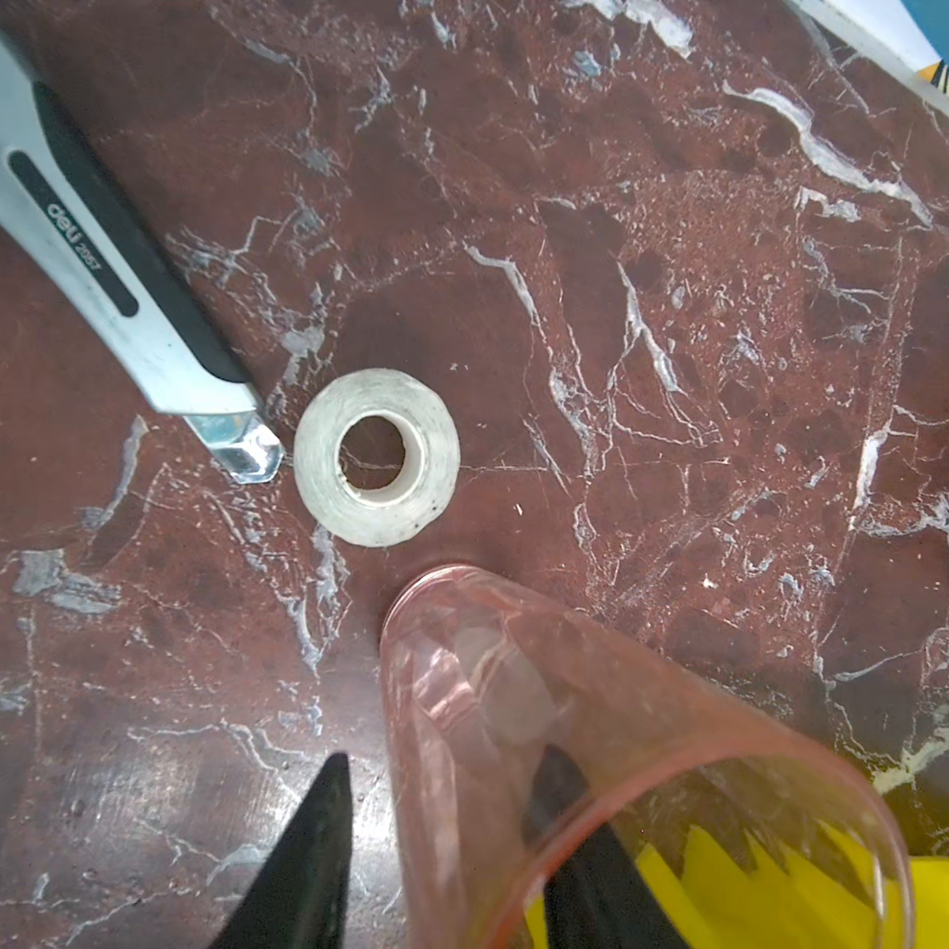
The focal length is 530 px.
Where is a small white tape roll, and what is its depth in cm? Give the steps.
Pixel: (368, 516)
Endpoints: (309, 511), (442, 401)
Span in the image = √((442 - 309)² + (511 - 401)²) = 173 px
True span ≈ 5.4 cm
Distance from the camera = focal length · true span / span in the image = 530 · 5.4 / 173 = 16.5 cm
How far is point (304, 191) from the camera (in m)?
0.18
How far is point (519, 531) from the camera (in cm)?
21.8
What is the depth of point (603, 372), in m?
0.22
